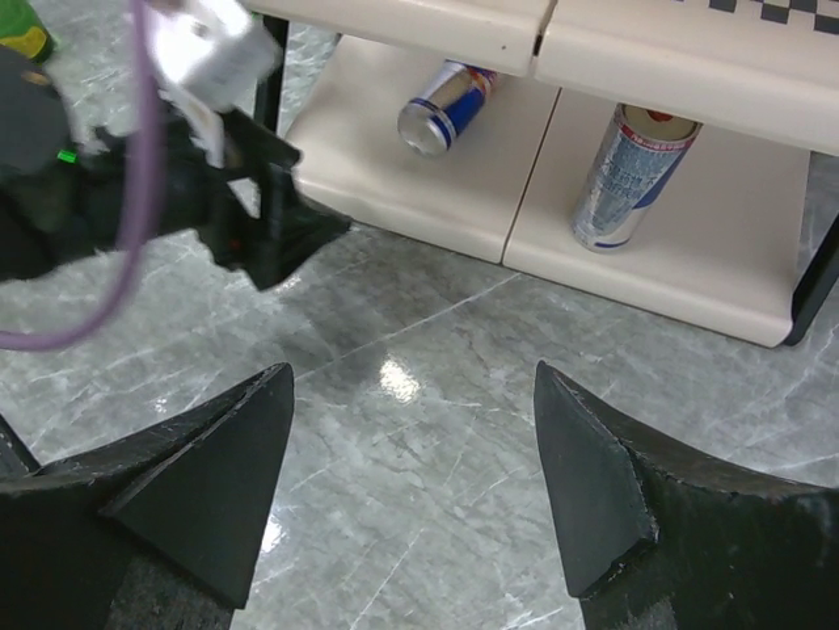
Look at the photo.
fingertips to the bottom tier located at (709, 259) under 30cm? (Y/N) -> N
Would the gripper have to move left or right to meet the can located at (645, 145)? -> right
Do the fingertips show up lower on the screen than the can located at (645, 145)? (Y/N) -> Y
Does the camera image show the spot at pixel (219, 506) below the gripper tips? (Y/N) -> Y
